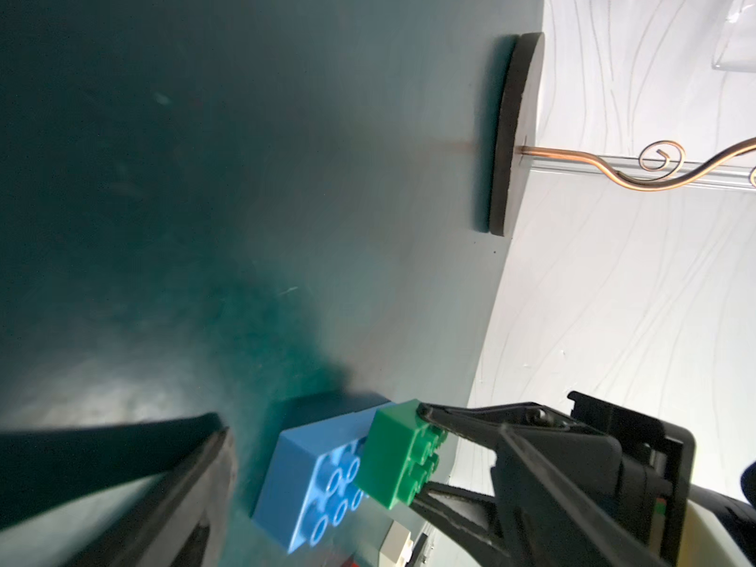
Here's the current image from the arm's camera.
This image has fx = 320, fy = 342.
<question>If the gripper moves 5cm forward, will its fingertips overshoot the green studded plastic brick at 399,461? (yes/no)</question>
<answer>Yes.</answer>
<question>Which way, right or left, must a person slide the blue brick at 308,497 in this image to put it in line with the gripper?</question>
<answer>Right.</answer>
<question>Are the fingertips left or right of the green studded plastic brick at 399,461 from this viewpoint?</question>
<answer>Left.</answer>
